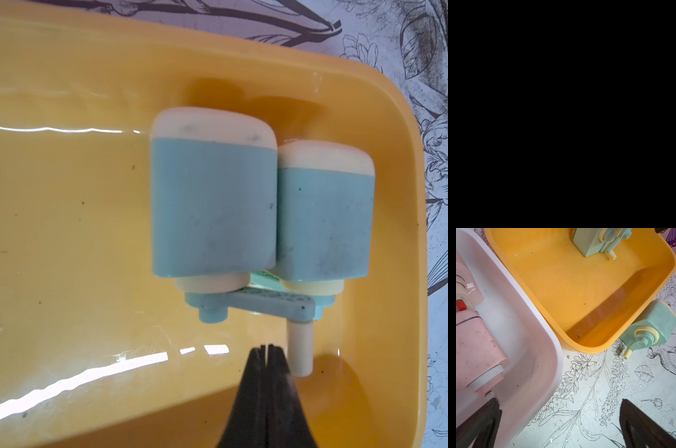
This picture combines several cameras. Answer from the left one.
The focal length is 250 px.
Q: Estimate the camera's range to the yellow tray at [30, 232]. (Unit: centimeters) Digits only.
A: 16.8
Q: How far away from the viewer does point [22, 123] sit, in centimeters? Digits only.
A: 16.1
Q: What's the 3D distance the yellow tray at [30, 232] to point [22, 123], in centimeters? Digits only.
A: 5.7
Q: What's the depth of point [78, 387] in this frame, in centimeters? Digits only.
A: 17.7
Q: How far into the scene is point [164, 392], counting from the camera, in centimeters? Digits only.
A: 18.6
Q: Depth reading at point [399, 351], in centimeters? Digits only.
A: 15.7
